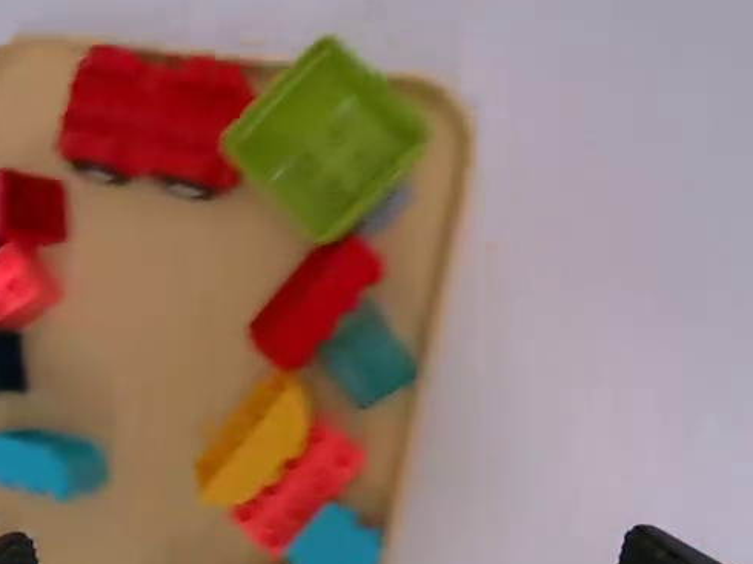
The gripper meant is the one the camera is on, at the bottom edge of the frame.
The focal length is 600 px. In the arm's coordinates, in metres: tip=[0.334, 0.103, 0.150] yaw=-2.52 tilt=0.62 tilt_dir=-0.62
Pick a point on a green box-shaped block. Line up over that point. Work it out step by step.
Green box-shaped block: at (329, 139)
Going straight down, the gripper lands at: (419, 470)
Gap right in the image ~ -0.030 m
Gap up in the image ~ 0.140 m
Image right, in the arm's axes = (cos(yaw), sin(yaw)) = (cos(-2.52), sin(-2.52)) = (-0.813, -0.582)
Image up, in the arm's axes = (-sin(yaw), cos(yaw)) = (0.582, -0.813)
Move = gap right * image right + gap up * image up = -0.030 * (-0.813, -0.582) + 0.140 * (0.582, -0.813) = (0.106, -0.096) m
Goal = tip + move = (0.334, 0.103) + (0.106, -0.096) = (0.440, 0.007) m
Distance to move = sqrt(0.106**2 + (-0.096)**2) = 0.143 m
Lined up to begin with (within 0.02 m)? 0.143 >= 0.02, so no
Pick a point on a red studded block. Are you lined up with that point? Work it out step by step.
Red studded block: at (303, 489)
Going straight down, the gripper lands at: (419, 470)
Gap right in the image ~ -0.050 m
Gap up in the image ~ -0.007 m
Image right, in the arm's axes = (cos(yaw), sin(yaw)) = (cos(-2.52), sin(-2.52)) = (-0.813, -0.582)
Image up, in the arm's axes = (-sin(yaw), cos(yaw)) = (0.582, -0.813)
Move = gap right * image right + gap up * image up = -0.050 * (-0.813, -0.582) + (-0.007) * (0.582, -0.813) = (0.037, 0.035) m
Goal = tip + move = (0.334, 0.103) + (0.037, 0.035) = (0.371, 0.138) m
Distance to move = sqrt(0.037**2 + 0.035**2) = 0.051 m
Lined up (within 0.02 m)? 0.051 >= 0.02, so no
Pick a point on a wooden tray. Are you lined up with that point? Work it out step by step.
Wooden tray: at (160, 308)
Going straight down, the gripper lands at: (419, 470)
Gap right in the image ~ -0.125 m
Gap up in the image ~ 0.078 m
Image right, in the arm's axes = (cos(yaw), sin(yaw)) = (cos(-2.52), sin(-2.52)) = (-0.813, -0.582)
Image up, in the arm's axes = (-sin(yaw), cos(yaw)) = (0.582, -0.813)
Move = gap right * image right + gap up * image up = -0.125 * (-0.813, -0.582) + 0.078 * (0.582, -0.813) = (0.147, 0.009) m
Goal = tip + move = (0.334, 0.103) + (0.147, 0.009) = (0.481, 0.112) m
Distance to move = sqrt(0.147**2 + 0.009**2) = 0.147 m
Lined up (within 0.02 m)? 0.147 >= 0.02, so no
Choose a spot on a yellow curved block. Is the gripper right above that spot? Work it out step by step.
Yellow curved block: at (255, 440)
Going straight down, the gripper lands at: (419, 470)
Gap right in the image ~ -0.065 m
Gap up in the image ~ 0.014 m
Image right, in the arm's axes = (cos(yaw), sin(yaw)) = (cos(-2.52), sin(-2.52)) = (-0.813, -0.582)
Image up, in the arm's axes = (-sin(yaw), cos(yaw)) = (0.582, -0.813)
Move = gap right * image right + gap up * image up = -0.065 * (-0.813, -0.582) + 0.014 * (0.582, -0.813) = (0.061, 0.026) m
Goal = tip + move = (0.334, 0.103) + (0.061, 0.026) = (0.395, 0.129) m
Distance to move = sqrt(0.061**2 + 0.026**2) = 0.066 m
Lined up (within 0.02 m)? 0.066 >= 0.02, so no
